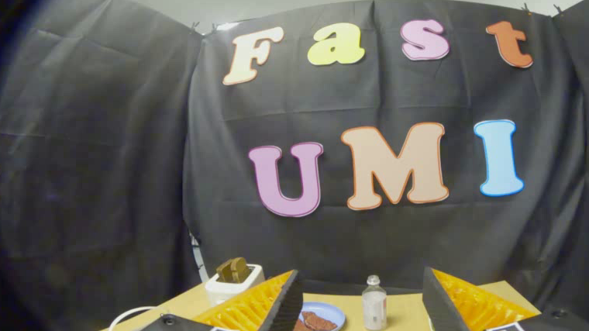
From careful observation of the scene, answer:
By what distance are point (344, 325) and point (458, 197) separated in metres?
0.60

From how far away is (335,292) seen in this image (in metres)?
0.86

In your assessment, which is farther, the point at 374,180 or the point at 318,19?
the point at 318,19

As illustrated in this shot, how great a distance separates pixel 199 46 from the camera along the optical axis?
1234mm

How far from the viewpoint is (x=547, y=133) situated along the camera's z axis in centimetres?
57.6

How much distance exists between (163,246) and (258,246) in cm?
45.8

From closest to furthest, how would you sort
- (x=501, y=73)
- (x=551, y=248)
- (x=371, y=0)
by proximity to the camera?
(x=551, y=248), (x=501, y=73), (x=371, y=0)

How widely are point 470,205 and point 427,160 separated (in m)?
0.24

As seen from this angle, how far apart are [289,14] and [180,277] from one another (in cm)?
150.3

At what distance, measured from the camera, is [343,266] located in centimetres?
85.6

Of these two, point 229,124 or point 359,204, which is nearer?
point 359,204

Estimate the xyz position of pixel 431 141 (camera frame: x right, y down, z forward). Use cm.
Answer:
(45.7, -9.9, 76.9)

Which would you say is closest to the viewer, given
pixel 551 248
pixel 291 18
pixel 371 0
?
pixel 551 248

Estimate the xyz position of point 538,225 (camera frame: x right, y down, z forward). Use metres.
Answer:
(0.853, 0.254, 0.572)

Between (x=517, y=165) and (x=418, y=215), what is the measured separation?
0.43 meters

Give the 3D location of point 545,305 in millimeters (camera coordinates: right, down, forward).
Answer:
(974, 689, 485)

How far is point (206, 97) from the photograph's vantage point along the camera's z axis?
3.739 ft

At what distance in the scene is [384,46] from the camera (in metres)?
0.86

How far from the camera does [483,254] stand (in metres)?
0.65

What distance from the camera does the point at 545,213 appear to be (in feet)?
1.86

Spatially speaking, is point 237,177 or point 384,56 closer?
point 384,56

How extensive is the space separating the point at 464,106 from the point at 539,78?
414 mm

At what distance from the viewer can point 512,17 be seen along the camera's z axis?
2.146 feet
